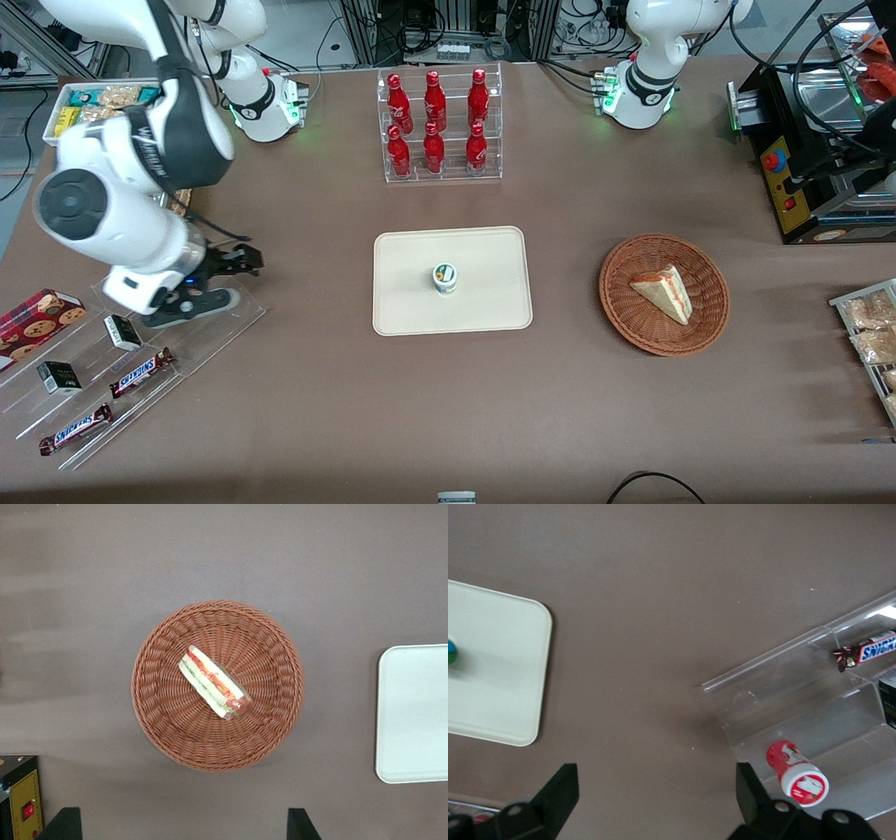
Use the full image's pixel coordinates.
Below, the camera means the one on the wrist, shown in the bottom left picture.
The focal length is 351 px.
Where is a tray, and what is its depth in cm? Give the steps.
Pixel: (427, 716)
Opposite edges: (437, 644), (437, 780)
Size in the image = 780 - 644 = 136 px
True size ≈ 25.5 cm
Depth = focal length * true size / size in the image = 351 * 25.5 / 136 = 65.8 cm
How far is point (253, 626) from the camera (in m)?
0.579
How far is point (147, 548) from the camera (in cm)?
58.6
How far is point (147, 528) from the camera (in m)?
0.581
